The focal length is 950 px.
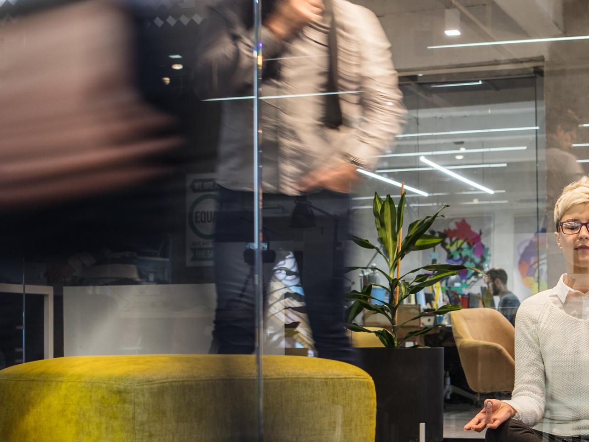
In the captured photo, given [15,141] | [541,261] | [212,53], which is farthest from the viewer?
[541,261]

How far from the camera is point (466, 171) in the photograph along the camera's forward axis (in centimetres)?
393

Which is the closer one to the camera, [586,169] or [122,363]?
[122,363]

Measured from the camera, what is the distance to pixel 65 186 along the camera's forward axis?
1.44 m

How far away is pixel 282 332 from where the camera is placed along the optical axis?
187cm

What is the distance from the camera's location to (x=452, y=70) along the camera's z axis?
4010 millimetres

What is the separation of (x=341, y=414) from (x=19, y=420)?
523 mm

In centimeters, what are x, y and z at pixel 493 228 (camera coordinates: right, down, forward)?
(83, 3, 386)

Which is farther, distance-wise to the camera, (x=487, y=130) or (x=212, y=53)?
(x=487, y=130)

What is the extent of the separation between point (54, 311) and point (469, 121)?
8.59 ft

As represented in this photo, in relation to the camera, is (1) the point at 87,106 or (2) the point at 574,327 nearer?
(1) the point at 87,106

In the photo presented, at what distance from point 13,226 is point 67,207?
0.08 metres

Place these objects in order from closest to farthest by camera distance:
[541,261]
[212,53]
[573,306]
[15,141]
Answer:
[15,141] < [212,53] < [573,306] < [541,261]

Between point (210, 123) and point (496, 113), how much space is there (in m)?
2.45

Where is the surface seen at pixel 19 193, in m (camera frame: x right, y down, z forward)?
(-0.38, -0.04, 1.42)

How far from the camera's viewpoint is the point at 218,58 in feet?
5.80

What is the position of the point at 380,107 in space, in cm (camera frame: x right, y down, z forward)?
(21, -27, 223)

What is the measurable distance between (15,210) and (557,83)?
9.62ft

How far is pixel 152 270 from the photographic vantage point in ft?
5.31

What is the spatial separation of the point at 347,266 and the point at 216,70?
675mm

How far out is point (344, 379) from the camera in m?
1.73

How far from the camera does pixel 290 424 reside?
1.69m

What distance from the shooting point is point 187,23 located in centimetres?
171
